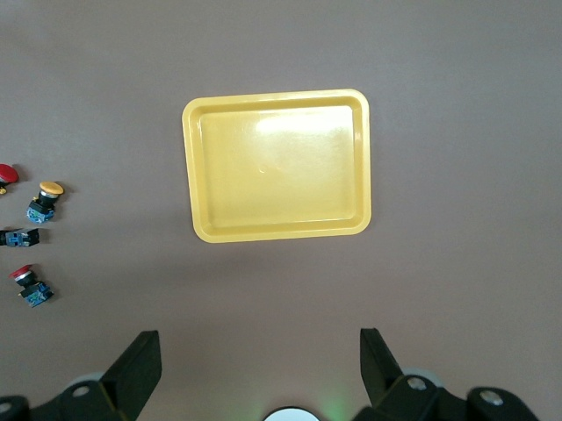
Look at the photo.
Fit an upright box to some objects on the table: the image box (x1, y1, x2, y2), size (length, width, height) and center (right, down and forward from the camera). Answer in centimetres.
yellow plastic tray: [183, 89, 371, 243]; [32.9, 26.2, 2.3]; [-0.5, -7.9, 63.1] cm

